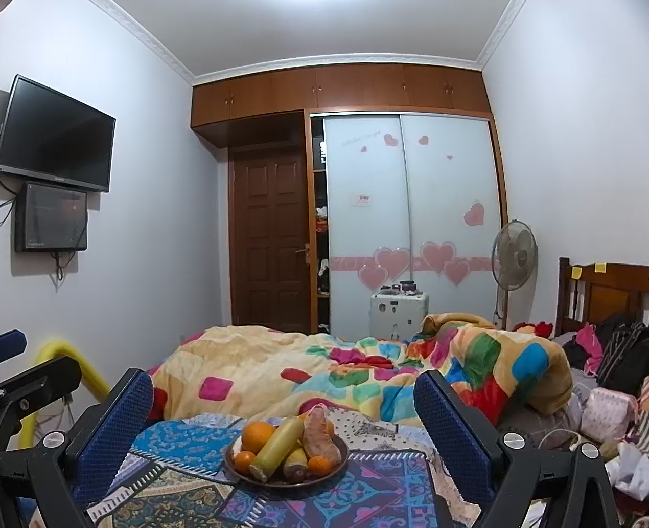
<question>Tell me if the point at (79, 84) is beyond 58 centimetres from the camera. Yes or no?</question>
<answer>yes</answer>
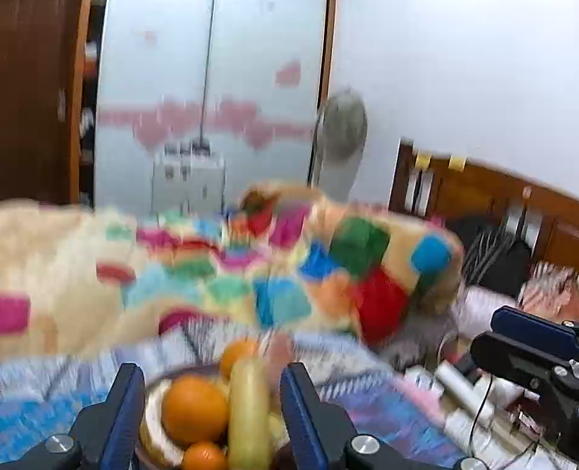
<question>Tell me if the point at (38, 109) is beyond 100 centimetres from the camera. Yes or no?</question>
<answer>yes</answer>
